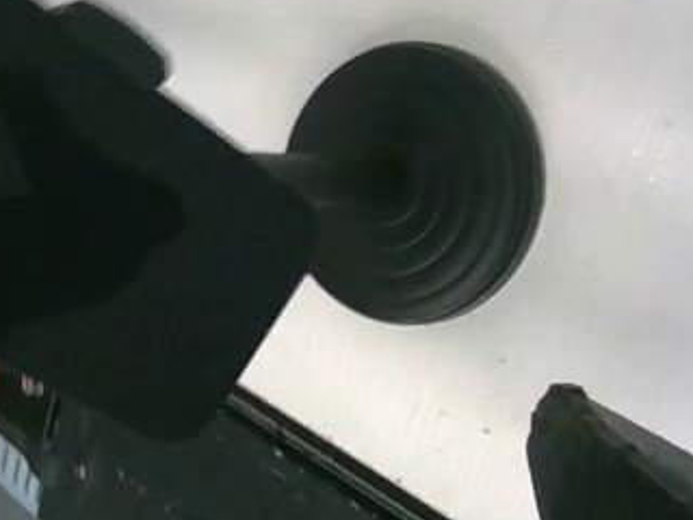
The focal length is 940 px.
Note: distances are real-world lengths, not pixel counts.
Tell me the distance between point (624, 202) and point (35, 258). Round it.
approx. 0.22 m
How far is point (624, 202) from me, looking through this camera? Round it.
approx. 0.34 m
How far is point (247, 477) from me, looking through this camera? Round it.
approx. 0.44 m
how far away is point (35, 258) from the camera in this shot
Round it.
approx. 0.20 m
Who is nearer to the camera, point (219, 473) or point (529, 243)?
point (529, 243)
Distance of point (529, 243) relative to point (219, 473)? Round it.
approx. 0.19 m
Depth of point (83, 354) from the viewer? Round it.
approx. 0.21 m
